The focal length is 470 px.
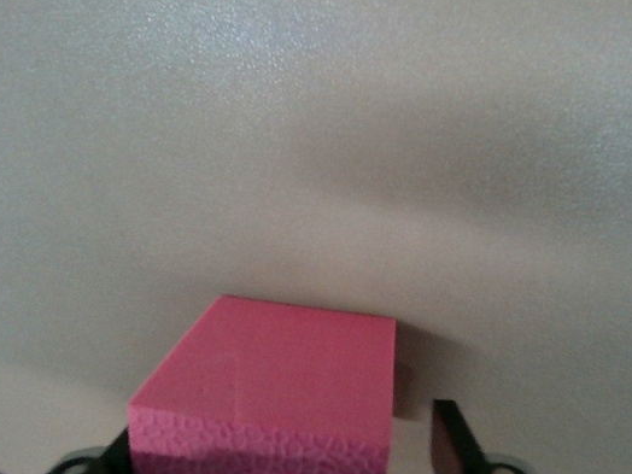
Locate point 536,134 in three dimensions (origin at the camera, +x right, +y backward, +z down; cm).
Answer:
(6.1, -12.7, -2.8)

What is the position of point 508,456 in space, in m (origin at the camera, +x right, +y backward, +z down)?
(0.067, -0.158, 0.077)

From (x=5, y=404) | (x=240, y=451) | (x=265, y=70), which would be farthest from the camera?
(x=5, y=404)

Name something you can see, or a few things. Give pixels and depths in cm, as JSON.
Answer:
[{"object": "red block", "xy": [276, 426], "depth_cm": 10.4}]

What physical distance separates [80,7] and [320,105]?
7.7cm

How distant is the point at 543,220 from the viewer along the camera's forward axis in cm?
13.4

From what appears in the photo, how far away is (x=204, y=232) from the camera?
0.15 m

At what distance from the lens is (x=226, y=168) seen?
0.15m

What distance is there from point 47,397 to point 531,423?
7.26 inches

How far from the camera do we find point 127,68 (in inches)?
5.67

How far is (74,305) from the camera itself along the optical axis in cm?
17.3

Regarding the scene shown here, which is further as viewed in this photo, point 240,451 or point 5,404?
point 5,404

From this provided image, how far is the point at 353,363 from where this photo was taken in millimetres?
127

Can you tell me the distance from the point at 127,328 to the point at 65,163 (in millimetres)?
61

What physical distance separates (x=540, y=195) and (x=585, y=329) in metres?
0.05

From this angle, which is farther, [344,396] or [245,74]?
[245,74]

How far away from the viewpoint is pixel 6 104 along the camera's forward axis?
6.10 inches

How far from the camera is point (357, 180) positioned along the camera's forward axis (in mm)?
141
